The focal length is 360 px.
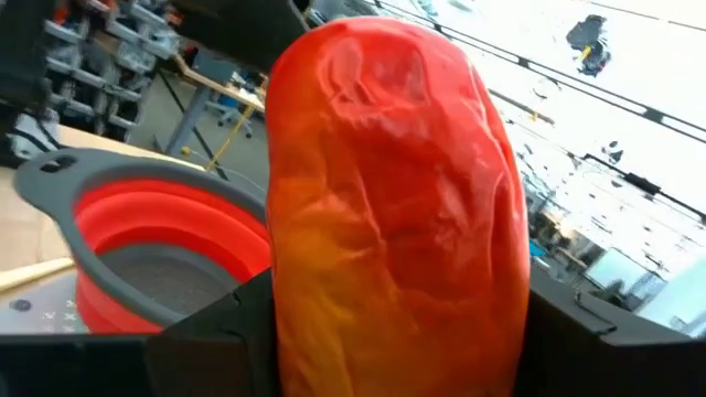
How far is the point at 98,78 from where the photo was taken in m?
1.811

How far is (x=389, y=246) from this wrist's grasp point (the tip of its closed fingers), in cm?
4.6

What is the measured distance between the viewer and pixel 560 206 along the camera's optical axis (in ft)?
12.192

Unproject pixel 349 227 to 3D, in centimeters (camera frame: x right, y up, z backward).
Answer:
(-0.1, -0.5, -6.5)

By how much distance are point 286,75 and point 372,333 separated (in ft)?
0.180

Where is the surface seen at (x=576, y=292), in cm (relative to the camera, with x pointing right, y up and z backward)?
(4.6, -1.9, -7.3)

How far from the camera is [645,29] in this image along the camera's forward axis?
3.317m

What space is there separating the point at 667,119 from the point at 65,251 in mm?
4143

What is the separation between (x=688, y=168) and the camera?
10.063ft

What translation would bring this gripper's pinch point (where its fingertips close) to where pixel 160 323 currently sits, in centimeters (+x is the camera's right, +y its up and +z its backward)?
(-11.2, -4.6, -7.5)

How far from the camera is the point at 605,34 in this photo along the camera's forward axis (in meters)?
3.551

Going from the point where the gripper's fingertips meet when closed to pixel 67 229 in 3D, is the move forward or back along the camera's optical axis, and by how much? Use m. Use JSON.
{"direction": "forward", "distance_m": 0.080}

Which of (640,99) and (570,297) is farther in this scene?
(640,99)

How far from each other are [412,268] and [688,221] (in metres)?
4.076

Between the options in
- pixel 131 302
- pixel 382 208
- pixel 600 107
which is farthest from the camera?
pixel 600 107

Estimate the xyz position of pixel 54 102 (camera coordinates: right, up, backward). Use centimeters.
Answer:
(-152.2, 49.5, -178.4)

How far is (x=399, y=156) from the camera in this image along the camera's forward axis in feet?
0.215

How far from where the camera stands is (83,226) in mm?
245

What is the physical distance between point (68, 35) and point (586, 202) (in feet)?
13.827

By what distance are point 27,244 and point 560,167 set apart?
4265 millimetres

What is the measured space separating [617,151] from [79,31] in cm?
433.9

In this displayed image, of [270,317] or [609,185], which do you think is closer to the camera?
[270,317]

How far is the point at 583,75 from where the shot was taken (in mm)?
3655

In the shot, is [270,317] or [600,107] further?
[600,107]

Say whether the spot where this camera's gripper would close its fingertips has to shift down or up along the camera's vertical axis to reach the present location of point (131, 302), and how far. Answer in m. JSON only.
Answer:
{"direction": "down", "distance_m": 0.035}

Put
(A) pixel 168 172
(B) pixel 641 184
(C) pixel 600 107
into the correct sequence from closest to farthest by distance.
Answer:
1. (A) pixel 168 172
2. (B) pixel 641 184
3. (C) pixel 600 107

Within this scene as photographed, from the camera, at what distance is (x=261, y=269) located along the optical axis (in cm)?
34.9
